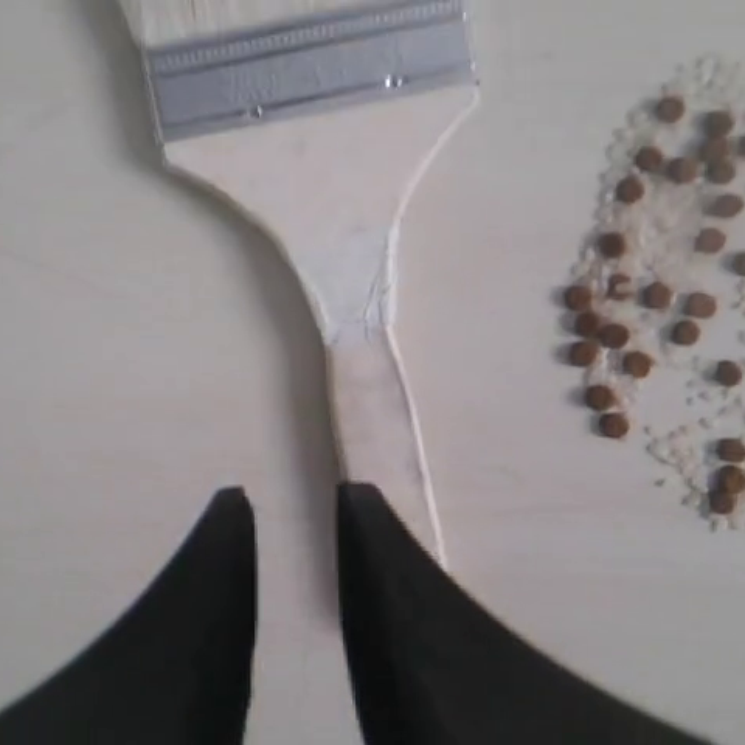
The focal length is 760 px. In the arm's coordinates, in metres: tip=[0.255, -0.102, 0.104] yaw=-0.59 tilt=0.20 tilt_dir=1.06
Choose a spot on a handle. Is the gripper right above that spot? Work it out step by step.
Handle: at (376, 426)
Going straight down, the gripper lands at: (296, 382)
Offset right in the image ≈ 0.024 m
Offset up in the image ≈ -0.010 m
Image right, in the arm's axes = (cos(yaw), sin(yaw)) = (cos(-0.59), sin(-0.59)) = (0.831, -0.556)
Image up, in the arm's axes = (-sin(yaw), cos(yaw)) = (0.556, 0.831)
Move = offset right × image right + offset up × image up = 0.024 × (0.831, -0.556) + (-0.010) × (0.556, 0.831) = (0.014, -0.022) m
Goal = tip + move = (0.255, -0.102) + (0.014, -0.022) = (0.269, -0.124) m
Length of the move = √(0.014² + (-0.022)²) = 0.026 m
Lined up (within 0.02 m)? 0.026 ≥ 0.02, so no
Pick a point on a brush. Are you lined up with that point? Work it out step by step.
Brush: at (308, 109)
Going straight down, the gripper lands at: (296, 382)
Offset right in the image ≈ 0.003 m
Offset up in the image ≈ 0.082 m
Image right, in the arm's axes = (cos(yaw), sin(yaw)) = (cos(-0.59), sin(-0.59)) = (0.831, -0.556)
Image up, in the arm's axes = (-sin(yaw), cos(yaw)) = (0.556, 0.831)
Move = offset right × image right + offset up × image up = 0.003 × (0.831, -0.556) + 0.082 × (0.556, 0.831) = (0.048, 0.066) m
Goal = tip + move = (0.255, -0.102) + (0.048, 0.066) = (0.303, -0.036) m
Length of the move = √(0.048² + 0.066²) = 0.082 m
Lined up (within 0.02 m)? 0.082 ≥ 0.02, so no
